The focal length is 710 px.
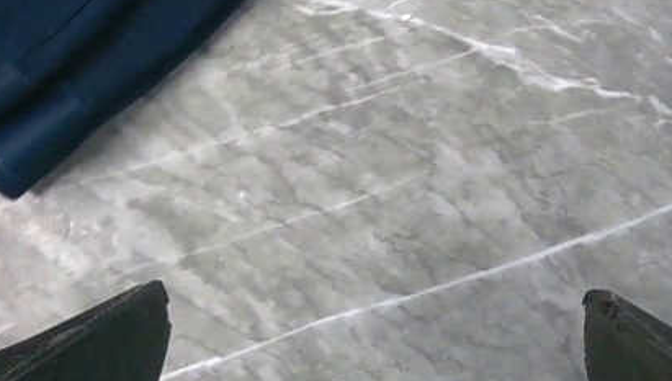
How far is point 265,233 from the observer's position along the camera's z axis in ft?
0.859

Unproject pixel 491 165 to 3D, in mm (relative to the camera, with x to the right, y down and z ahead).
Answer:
(58, -9, 260)

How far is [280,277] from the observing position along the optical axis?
26.3 centimetres

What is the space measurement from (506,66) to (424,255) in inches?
3.00

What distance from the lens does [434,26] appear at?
0.845ft

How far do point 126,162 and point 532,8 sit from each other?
0.157m

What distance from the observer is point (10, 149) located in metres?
0.230

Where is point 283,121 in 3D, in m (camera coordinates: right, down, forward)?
(-0.018, -0.024, 0.260)

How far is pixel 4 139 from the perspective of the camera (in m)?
0.230

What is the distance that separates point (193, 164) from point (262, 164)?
2.4 cm

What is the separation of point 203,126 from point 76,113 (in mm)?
44

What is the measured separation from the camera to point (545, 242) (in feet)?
0.860

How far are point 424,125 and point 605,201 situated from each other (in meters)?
0.075

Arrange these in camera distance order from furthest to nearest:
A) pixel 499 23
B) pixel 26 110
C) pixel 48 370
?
pixel 499 23 → pixel 26 110 → pixel 48 370

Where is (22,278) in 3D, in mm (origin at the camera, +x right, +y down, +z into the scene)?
(-112, 32, 263)

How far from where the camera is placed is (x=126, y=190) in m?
0.261

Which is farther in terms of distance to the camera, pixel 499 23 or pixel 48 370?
pixel 499 23

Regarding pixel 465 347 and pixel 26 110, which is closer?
pixel 26 110

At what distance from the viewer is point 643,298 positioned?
0.263 meters

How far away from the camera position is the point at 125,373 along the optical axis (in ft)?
0.424

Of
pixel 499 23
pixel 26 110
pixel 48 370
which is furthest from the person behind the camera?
pixel 499 23

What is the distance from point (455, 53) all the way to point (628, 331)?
16.3 centimetres

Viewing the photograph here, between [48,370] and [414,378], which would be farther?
[414,378]
